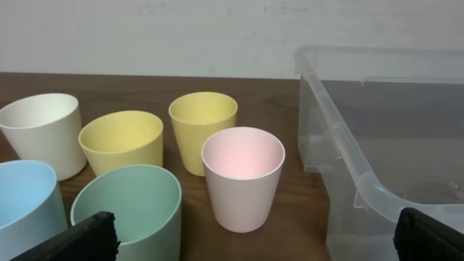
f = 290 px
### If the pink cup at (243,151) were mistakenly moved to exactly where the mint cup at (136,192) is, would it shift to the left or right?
left

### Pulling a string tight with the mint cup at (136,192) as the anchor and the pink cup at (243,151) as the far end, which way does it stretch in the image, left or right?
right

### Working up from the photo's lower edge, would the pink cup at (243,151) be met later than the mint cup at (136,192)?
yes

